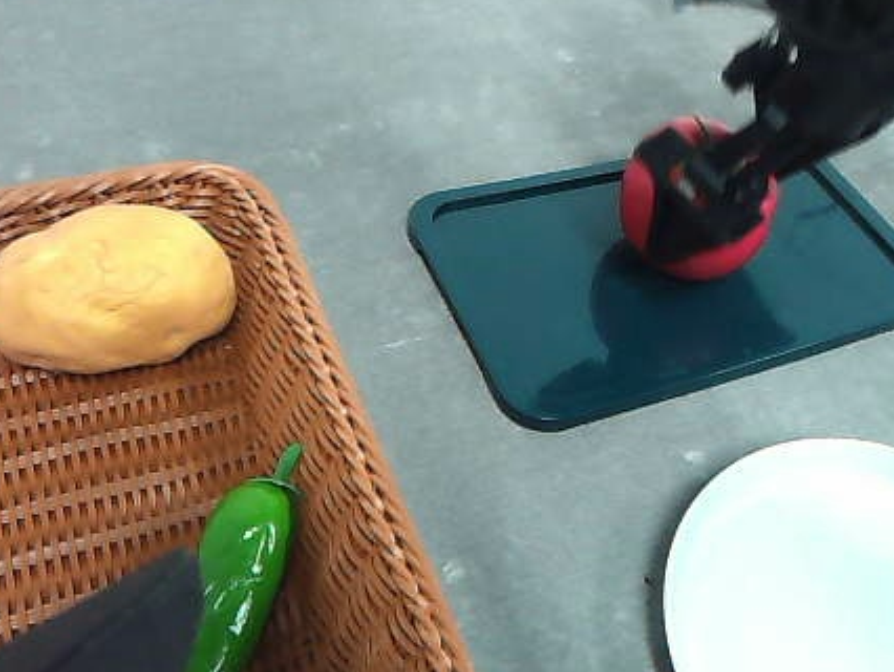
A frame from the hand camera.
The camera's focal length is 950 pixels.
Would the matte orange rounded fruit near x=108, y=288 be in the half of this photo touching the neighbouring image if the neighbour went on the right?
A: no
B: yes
A: no

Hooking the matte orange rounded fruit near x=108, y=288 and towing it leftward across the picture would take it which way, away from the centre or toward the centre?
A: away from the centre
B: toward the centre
A: away from the centre

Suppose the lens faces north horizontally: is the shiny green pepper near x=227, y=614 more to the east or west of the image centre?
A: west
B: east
A: west

